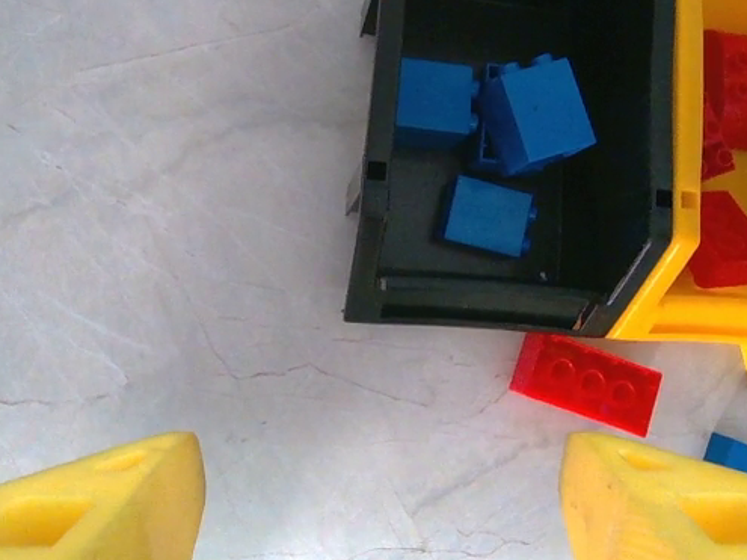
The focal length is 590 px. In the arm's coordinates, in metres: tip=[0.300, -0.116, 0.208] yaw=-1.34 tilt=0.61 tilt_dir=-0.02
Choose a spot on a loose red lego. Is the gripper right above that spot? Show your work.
Loose red lego: at (586, 381)
Going straight down, the gripper lands at: (309, 369)
Gap right in the image ≈ 0.127 m
Gap up in the image ≈ -0.006 m
Image right, in the arm's axes = (cos(yaw), sin(yaw)) = (cos(-1.34), sin(-1.34)) = (0.229, -0.973)
Image up, in the arm's axes = (-sin(yaw), cos(yaw)) = (0.973, 0.229)
Move = gap right × image right + gap up × image up = 0.127 × (0.229, -0.973) + (-0.006) × (0.973, 0.229) = (0.023, -0.125) m
New position = tip + move = (0.300, -0.116) + (0.023, -0.125) = (0.323, -0.241) m
Distance to move = √(0.023² + (-0.125)²) = 0.127 m
Lined up (within 0.02 m)? 0.127 ≥ 0.02, so no
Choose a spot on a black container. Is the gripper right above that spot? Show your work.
Black container: at (371, 178)
Going straight down, the gripper lands at: (309, 369)
Gap right in the image ≈ 0.017 m
Gap up in the image ≈ 0.073 m
Image right, in the arm's axes = (cos(yaw), sin(yaw)) = (cos(-1.34), sin(-1.34)) = (0.229, -0.973)
Image up, in the arm's axes = (-sin(yaw), cos(yaw)) = (0.973, 0.229)
Move = gap right × image right + gap up × image up = 0.017 × (0.229, -0.973) + 0.073 × (0.973, 0.229) = (0.075, 0.000) m
New position = tip + move = (0.300, -0.116) + (0.075, 0.000) = (0.375, -0.116) m
Distance to move = √(0.075² + 0.000²) = 0.075 m
Lined up (within 0.02 m)? 0.075 ≥ 0.02, so no
